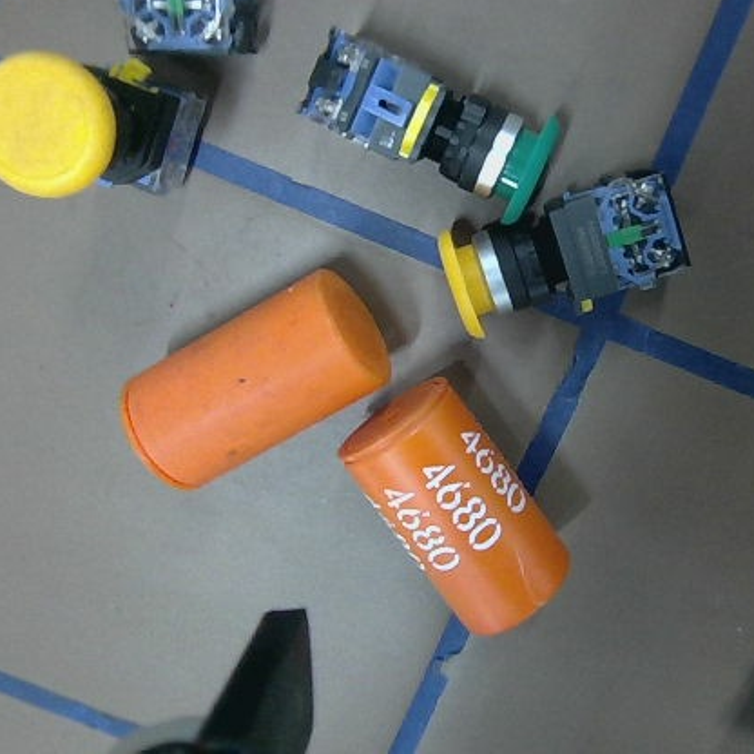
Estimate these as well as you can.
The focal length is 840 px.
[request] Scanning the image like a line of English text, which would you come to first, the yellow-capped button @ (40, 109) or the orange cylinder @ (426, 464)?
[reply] the yellow-capped button
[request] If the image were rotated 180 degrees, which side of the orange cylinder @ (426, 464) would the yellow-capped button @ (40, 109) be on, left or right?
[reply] right
